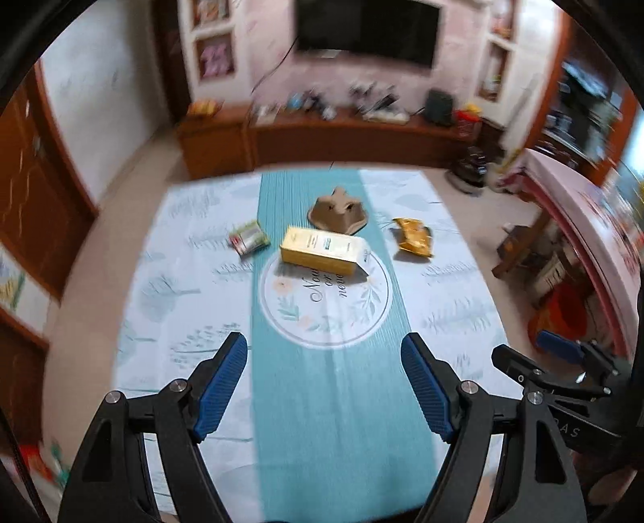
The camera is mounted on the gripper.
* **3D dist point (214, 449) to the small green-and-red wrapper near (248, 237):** 34.3 centimeters.
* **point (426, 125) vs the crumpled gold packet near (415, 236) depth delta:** 114.2 centimeters.
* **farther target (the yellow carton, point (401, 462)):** The yellow carton.
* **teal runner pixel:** (334, 423)
